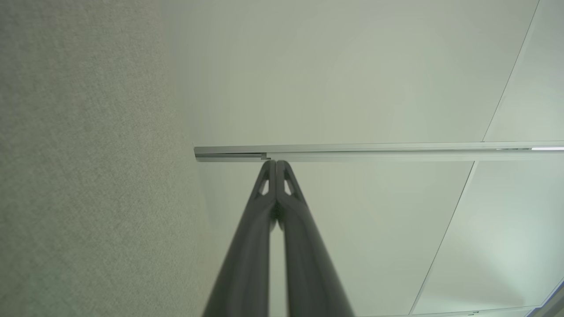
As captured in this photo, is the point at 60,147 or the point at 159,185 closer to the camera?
the point at 60,147

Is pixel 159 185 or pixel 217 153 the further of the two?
pixel 217 153

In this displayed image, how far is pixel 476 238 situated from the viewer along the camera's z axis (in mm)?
820

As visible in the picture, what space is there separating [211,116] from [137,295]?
534mm

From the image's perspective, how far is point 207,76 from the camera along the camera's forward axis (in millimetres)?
631

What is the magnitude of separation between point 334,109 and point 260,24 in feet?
1.057

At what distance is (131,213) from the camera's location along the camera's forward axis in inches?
8.69

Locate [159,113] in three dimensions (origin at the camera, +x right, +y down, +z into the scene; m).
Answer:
(-0.164, -0.049, 0.284)

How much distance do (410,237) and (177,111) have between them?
0.922 metres

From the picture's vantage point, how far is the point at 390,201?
2.520ft

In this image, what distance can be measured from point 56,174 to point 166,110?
0.569 ft

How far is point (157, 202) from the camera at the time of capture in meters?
0.267

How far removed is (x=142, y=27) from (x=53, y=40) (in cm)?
13.0

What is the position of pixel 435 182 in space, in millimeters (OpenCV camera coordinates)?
(526, 111, 735)

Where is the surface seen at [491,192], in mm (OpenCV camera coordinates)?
(743, 149, 740)

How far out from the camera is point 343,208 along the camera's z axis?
2.587 feet

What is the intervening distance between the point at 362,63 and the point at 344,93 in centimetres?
9.5

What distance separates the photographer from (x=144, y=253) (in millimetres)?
238

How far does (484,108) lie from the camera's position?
2.120 ft

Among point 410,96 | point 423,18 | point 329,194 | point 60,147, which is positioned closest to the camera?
point 60,147

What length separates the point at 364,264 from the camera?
0.902 meters

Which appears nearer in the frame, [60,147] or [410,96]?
[60,147]

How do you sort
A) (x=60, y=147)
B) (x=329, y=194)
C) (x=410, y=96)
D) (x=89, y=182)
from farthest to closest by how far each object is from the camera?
(x=329, y=194) > (x=410, y=96) > (x=89, y=182) > (x=60, y=147)
